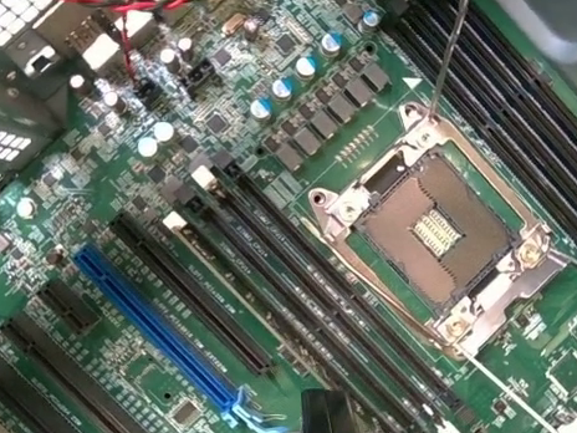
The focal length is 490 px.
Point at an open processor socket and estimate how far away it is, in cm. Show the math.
Position in the image: (435, 219)
Edges: (372, 165), (505, 307)
Size in pixels = √((505 - 372)² + (307 - 165)²) = 195 px
Real size ≈ 8.5 cm
Distance = focal length · real size / size in pixels = 490 · 8.5 / 195 = 21.4 cm
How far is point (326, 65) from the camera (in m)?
0.216
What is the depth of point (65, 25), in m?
0.184
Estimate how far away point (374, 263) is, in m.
0.219
